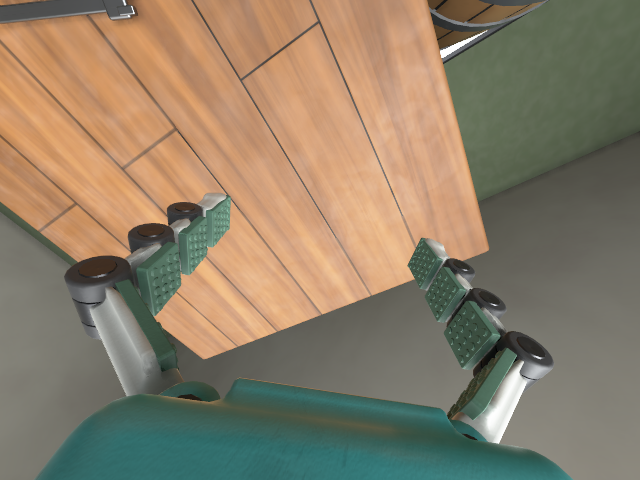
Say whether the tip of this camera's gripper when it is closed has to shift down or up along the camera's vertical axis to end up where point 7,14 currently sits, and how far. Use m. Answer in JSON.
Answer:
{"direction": "up", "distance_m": 0.264}

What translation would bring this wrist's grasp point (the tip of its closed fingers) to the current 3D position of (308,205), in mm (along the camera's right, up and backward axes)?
(-23, 54, -258)

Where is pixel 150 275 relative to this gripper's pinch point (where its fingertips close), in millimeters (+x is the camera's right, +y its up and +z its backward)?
(-59, -16, 70)

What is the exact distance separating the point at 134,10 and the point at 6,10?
0.15 meters

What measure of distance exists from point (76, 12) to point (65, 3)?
0.039 feet

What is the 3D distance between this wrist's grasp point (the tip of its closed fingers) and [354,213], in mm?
273

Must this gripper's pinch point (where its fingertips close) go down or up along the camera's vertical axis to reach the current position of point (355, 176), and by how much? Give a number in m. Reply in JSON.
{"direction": "up", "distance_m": 0.096}

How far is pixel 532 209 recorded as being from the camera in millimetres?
997

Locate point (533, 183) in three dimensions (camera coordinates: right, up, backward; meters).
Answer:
(0.988, 0.261, -1.113)

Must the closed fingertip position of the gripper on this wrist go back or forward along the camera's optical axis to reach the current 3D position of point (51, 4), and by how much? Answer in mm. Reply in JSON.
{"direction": "forward", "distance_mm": 132}

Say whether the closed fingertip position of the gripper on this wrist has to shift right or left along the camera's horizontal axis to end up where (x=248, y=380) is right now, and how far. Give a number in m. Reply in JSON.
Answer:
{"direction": "left", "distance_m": 0.017}

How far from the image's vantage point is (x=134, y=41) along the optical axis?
0.988 feet

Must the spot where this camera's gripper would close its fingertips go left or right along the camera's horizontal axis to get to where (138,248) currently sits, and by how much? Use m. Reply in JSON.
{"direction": "left", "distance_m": 0.070}

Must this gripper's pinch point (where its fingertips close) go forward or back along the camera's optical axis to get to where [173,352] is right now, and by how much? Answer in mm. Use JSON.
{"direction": "back", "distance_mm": 92}

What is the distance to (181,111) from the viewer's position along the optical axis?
340mm

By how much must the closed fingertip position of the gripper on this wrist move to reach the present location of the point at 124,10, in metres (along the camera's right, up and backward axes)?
(-0.231, 0.263, -0.131)

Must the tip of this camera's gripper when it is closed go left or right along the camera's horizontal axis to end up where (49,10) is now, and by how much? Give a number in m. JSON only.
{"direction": "left", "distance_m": 0.323}

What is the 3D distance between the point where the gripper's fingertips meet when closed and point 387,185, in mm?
274

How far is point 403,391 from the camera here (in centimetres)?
71.1
